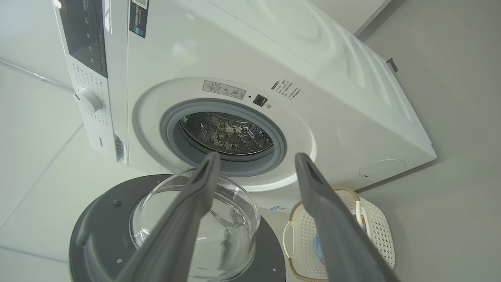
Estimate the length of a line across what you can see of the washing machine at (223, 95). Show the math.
True size: about 79.4 cm
Endpoints: (74, 95), (404, 95)
Size in the image = 404 - 74 = 330 px
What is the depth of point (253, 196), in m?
0.720
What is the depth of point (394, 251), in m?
0.465
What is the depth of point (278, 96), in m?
0.344
